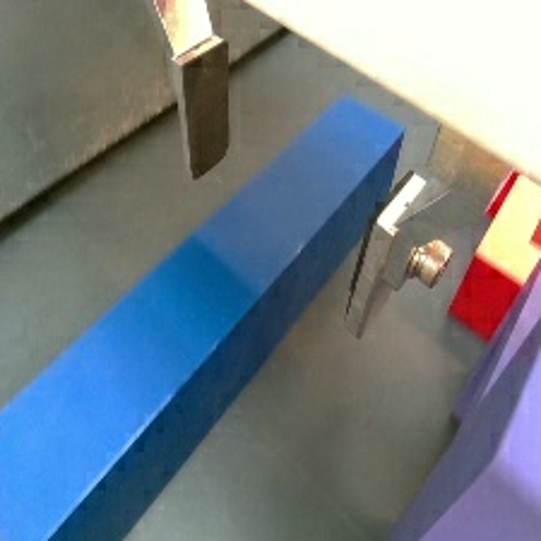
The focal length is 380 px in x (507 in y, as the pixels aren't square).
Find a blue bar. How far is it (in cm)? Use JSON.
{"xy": [61, 474], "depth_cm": 10.6}
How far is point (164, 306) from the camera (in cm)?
13.4
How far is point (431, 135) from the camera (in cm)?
24.2
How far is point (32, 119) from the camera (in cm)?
20.6
